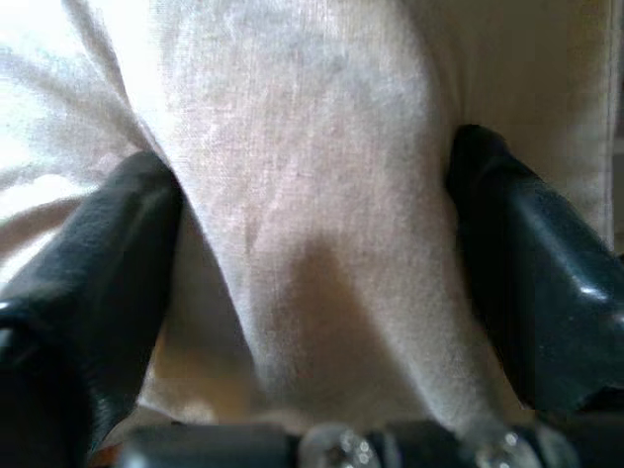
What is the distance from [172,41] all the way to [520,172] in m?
0.067

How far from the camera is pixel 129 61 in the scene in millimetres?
76

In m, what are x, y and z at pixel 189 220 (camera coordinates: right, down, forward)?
(-0.024, -0.003, 0.078)

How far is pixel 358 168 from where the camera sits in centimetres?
6.2

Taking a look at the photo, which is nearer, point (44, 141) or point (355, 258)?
point (355, 258)

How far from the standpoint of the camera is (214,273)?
77mm

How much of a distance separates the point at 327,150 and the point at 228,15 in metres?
0.029

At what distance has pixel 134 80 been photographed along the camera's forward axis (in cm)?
7.6

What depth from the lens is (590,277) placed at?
2.08 inches

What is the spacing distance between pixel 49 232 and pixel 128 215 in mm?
39

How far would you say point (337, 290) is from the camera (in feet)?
0.213

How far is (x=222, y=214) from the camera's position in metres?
0.070

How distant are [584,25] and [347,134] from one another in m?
0.062

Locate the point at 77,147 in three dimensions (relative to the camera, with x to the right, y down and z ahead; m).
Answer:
(-0.053, -0.019, 0.087)

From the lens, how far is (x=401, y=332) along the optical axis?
6.4 cm

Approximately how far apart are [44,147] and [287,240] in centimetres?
6.4

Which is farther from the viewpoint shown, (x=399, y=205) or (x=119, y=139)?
(x=119, y=139)

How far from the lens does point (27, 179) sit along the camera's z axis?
89 mm

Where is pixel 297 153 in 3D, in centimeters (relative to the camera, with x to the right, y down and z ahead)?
(-0.2, -1.3, 6.5)

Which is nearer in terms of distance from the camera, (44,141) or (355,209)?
(355,209)
